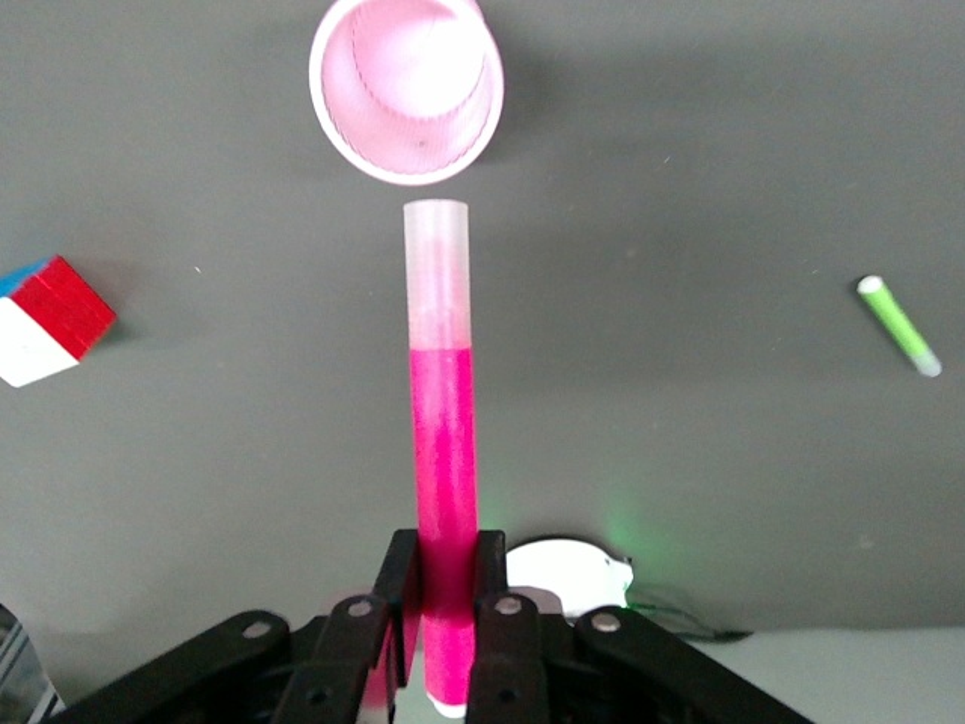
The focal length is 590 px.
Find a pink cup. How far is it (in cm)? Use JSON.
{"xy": [403, 71], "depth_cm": 35.0}
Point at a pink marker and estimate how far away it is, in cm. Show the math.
Location: (438, 227)
Edge pixels: (415, 459), (474, 457)
Size in pixels = sqrt((474 - 415)^2 + (459 - 457)^2) = 59 px
Real size ≈ 1.5 cm
Distance from the camera = focal length * real size / size in pixels = 590 * 1.5 / 59 = 15.0 cm
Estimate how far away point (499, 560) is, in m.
0.144
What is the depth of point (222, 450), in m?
0.554
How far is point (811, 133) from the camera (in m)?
0.386
